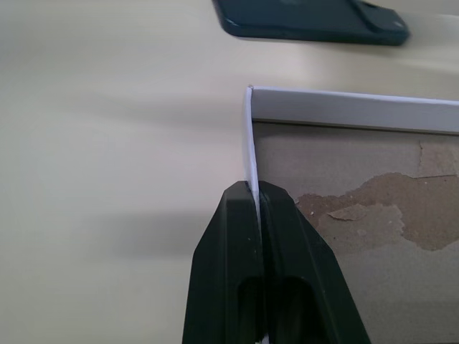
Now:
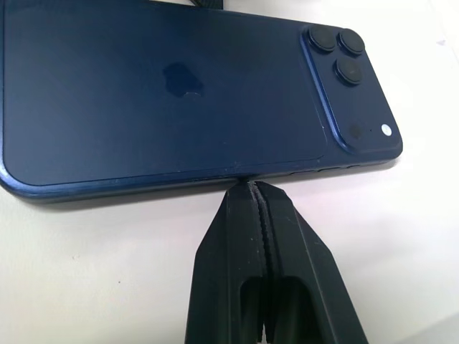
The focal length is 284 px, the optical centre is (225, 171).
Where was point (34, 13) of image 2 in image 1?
out of view
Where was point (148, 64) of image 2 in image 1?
out of view
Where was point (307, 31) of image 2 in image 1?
out of view
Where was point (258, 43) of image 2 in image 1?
out of view
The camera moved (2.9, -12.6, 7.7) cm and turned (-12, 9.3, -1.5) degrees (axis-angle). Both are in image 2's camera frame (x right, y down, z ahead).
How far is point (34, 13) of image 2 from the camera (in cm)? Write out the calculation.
In image 1: out of view, so can't triangulate
Depth by eye ≈ 8.8 cm
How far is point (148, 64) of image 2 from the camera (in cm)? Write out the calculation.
In image 1: out of view, so can't triangulate
Depth by eye ≈ 9.5 cm
